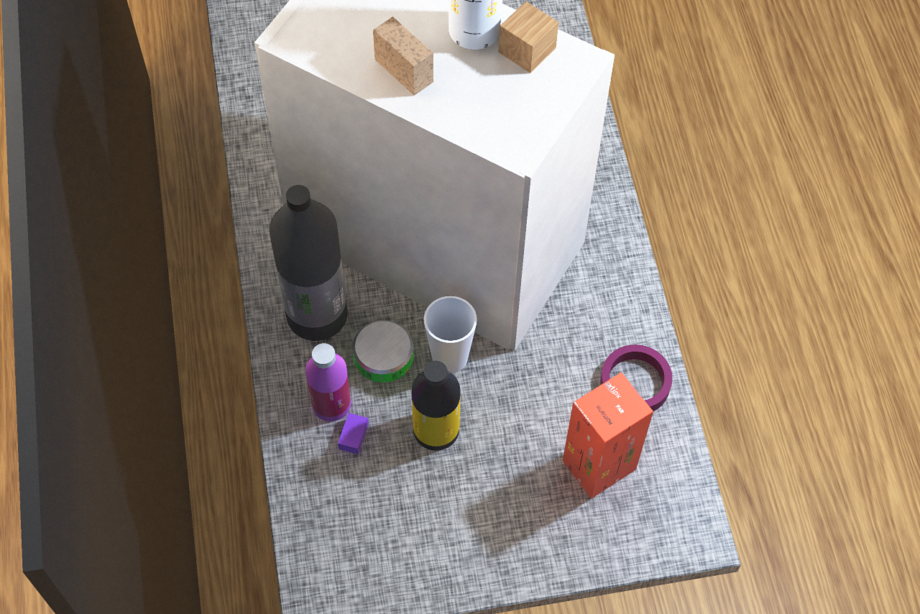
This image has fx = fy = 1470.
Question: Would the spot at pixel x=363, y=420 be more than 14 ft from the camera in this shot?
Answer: no

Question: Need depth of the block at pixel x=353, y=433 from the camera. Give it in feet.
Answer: ~6.5 ft

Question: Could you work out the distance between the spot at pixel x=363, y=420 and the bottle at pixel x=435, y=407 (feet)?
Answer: ~0.5 ft

